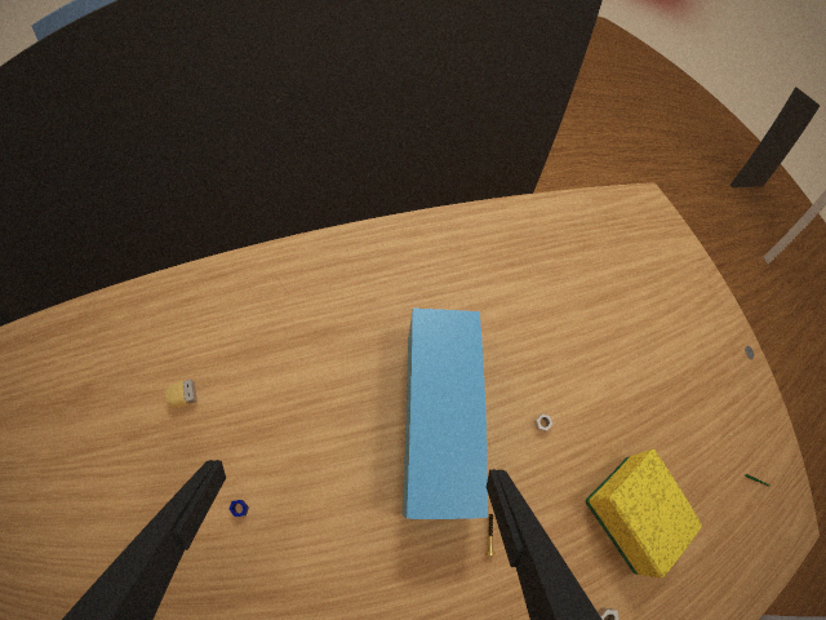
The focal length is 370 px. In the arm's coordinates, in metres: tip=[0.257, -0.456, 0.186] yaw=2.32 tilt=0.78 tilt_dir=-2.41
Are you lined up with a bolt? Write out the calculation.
Bolt: at (489, 537)
Going straight down, the gripper lands at: (369, 493)
Error right in the picture ≈ 0.089 m
Error up in the picture ≈ -0.038 m
Picture right, in the arm's axes = (cos(yaw), sin(yaw)) = (cos(2.32), sin(2.32)) = (-0.681, 0.732)
Picture up, in the arm's axes = (-sin(yaw), cos(yaw)) = (-0.732, -0.681)
Move = error right × picture right + error up × picture up = 0.089 × (-0.681, 0.732) + (-0.038) × (-0.732, -0.681) = (-0.033, 0.091) m
Goal = tip + move = (0.257, -0.456) + (-0.033, 0.091) = (0.224, -0.365) m
Distance to move = √((-0.033)² + 0.091²) = 0.097 m
Lined up (within 0.02 m)? 0.097 ≥ 0.02, so no
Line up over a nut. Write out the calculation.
Nut: at (234, 508)
Going straight down, the gripper lands at: (369, 493)
Error right in the picture ≈ -0.105 m
Error up in the picture ≈ -0.020 m
Picture right, in the arm's axes = (cos(yaw), sin(yaw)) = (cos(2.32), sin(2.32)) = (-0.681, 0.732)
Picture up, in the arm's axes = (-sin(yaw), cos(yaw)) = (-0.732, -0.681)
Move = error right × picture right + error up × picture up = -0.105 × (-0.681, 0.732) + (-0.020) × (-0.732, -0.681) = (0.086, -0.063) m
Goal = tip + move = (0.257, -0.456) + (0.086, -0.063) = (0.343, -0.519) m
Distance to move = √(0.086² + (-0.063)²) = 0.107 m
Lined up to begin with (within 0.02 m)? 0.107 ≥ 0.02, so no
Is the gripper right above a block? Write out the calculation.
Block: at (445, 417)
Going straight down, the gripper lands at: (369, 493)
Error right in the picture ≈ 0.049 m
Error up in the picture ≈ 0.048 m
Picture right, in the arm's axes = (cos(yaw), sin(yaw)) = (cos(2.32), sin(2.32)) = (-0.681, 0.732)
Picture up, in the arm's axes = (-sin(yaw), cos(yaw)) = (-0.732, -0.681)
Move = error right × picture right + error up × picture up = 0.049 × (-0.681, 0.732) + 0.048 × (-0.732, -0.681) = (-0.069, 0.003) m
Goal = tip + move = (0.257, -0.456) + (-0.069, 0.003) = (0.188, -0.453) m
Distance to move = √((-0.069)² + 0.003²) = 0.069 m
Lined up (within 0.02 m)? 0.069 ≥ 0.02, so no
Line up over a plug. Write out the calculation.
Plug: at (181, 394)
Going straight down, the gripper lands at: (369, 493)
Error right in the picture ≈ -0.162 m
Error up in the picture ≈ 0.066 m
Picture right, in the arm's axes = (cos(yaw), sin(yaw)) = (cos(2.32), sin(2.32)) = (-0.681, 0.732)
Picture up, in the arm's axes = (-sin(yaw), cos(yaw)) = (-0.732, -0.681)
Move = error right × picture right + error up × picture up = -0.162 × (-0.681, 0.732) + 0.066 × (-0.732, -0.681) = (0.062, -0.164) m
Goal = tip + move = (0.257, -0.456) + (0.062, -0.164) = (0.319, -0.620) m
Distance to move = √(0.062² + (-0.164)²) = 0.175 m
Lined up to begin with (within 0.02 m)? 0.175 ≥ 0.02, so no
